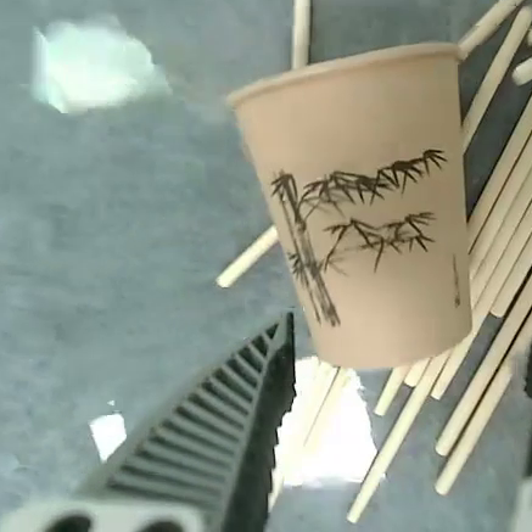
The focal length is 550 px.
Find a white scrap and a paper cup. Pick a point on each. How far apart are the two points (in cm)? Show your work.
White scrap: at (91, 62), depth ≈ 18.3 cm
Paper cup: at (359, 227), depth ≈ 13.4 cm
Difference across the image ≈ 10.1 cm
Depth difference = 18.3 - 13.4 = 4.9 cm
Distance = √(difference across the image² + depth difference²) = √(10.1² + 4.9²) = 11.2 cm
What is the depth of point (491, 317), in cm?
20.3
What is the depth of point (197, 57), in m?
0.181
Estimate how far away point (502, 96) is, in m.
0.181
